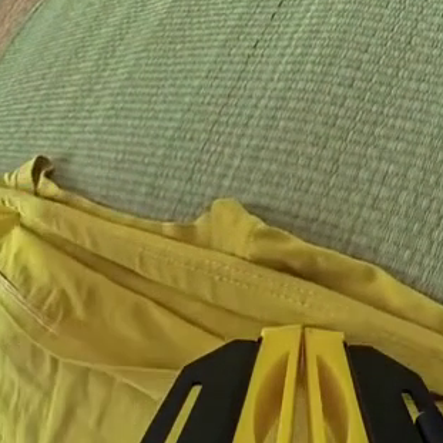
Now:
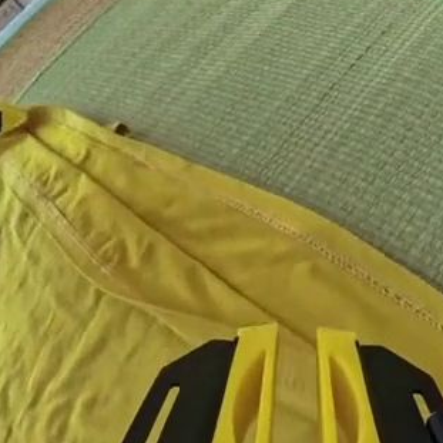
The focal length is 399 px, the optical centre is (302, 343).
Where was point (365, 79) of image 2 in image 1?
[291, 25]
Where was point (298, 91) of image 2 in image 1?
[217, 62]
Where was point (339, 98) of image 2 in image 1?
[266, 56]
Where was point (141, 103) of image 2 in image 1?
[58, 126]
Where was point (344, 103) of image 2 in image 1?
[272, 60]
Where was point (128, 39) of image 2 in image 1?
[36, 63]
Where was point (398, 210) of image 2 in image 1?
[365, 171]
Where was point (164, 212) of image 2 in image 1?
[99, 246]
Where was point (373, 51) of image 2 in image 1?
out of view
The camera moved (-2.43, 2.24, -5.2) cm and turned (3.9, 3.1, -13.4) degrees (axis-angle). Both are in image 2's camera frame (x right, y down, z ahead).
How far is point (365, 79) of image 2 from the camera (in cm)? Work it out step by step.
Match in image 1: (291, 25)
Lens distortion: too large to triangulate
Depth ≈ 29.0 cm
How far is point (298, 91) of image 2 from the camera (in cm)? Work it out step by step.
Match in image 1: (217, 62)
Lens distortion: too large to triangulate
Depth ≈ 30.2 cm
